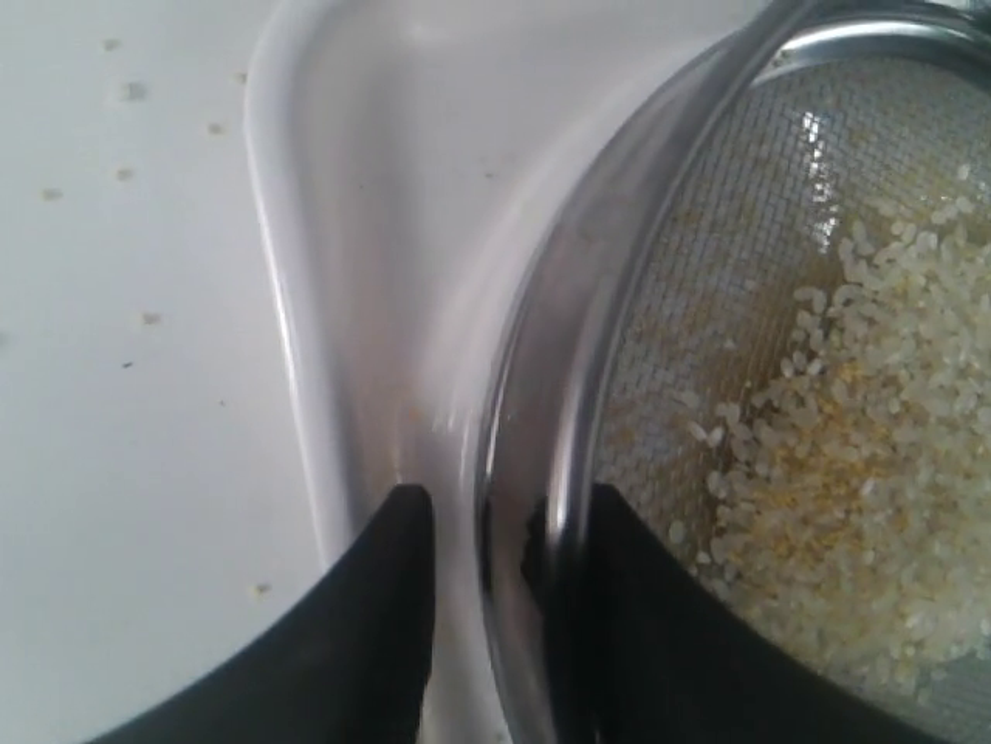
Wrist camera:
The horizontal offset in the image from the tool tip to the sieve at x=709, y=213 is 4.0 cm to the right.
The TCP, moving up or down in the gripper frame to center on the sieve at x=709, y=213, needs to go 4.3 cm up.
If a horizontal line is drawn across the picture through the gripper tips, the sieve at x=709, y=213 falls above it.
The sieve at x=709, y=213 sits 14.6 cm from the camera.
